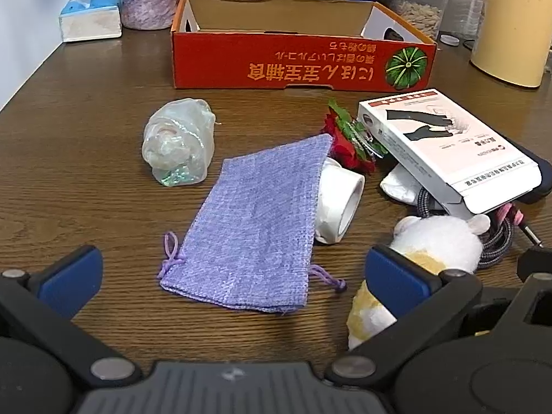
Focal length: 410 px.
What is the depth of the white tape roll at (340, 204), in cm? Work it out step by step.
Real span ≈ 5.1 cm
Edge pixels: (330, 244), (344, 168)
Apparent span = √((344 − 330)² + (244 − 168)²) = 77 px
Depth = focal length × real span ÷ apparent span = 410 × 5.1 ÷ 77 = 27.2 cm
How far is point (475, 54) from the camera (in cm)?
61.0
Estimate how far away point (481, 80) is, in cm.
56.5
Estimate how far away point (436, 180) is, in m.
0.280
